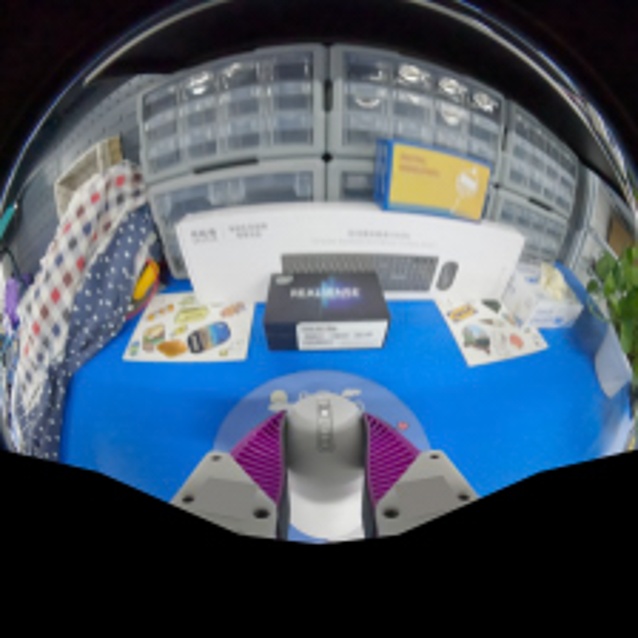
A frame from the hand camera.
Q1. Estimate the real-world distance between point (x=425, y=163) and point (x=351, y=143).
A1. 10.2cm

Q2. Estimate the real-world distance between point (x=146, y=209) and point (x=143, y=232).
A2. 4.2cm

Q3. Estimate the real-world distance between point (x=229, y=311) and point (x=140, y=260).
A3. 18.7cm

